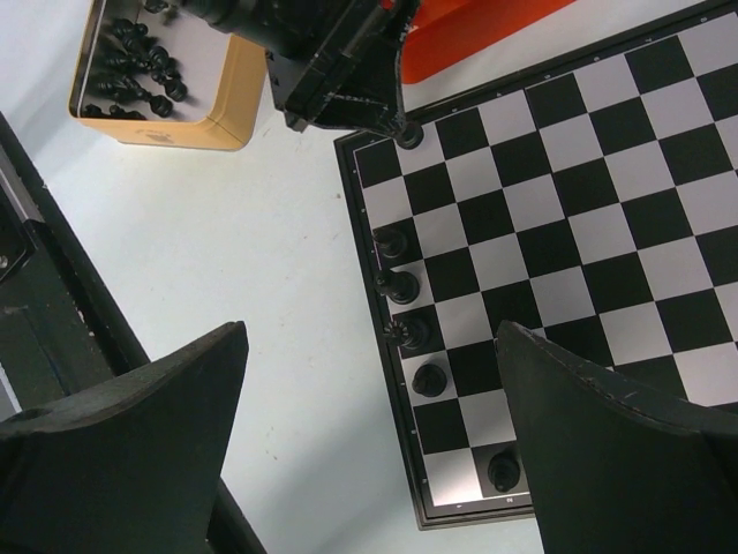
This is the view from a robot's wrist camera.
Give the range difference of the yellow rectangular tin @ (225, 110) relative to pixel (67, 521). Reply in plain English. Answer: Depth difference is 0.331 m.
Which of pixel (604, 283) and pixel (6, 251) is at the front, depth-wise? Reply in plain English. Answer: That's pixel (604, 283).
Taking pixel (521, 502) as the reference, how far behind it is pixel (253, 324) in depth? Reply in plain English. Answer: 0.104 m, approximately.
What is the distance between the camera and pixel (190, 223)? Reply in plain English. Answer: Roughly 0.448 m from the viewpoint.
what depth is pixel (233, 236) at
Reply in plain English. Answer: Somewhere near 0.431 m.
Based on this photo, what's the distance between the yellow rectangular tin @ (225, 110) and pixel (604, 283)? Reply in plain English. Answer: 0.339 m or so.
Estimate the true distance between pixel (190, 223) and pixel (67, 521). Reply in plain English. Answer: The distance is about 0.417 m.
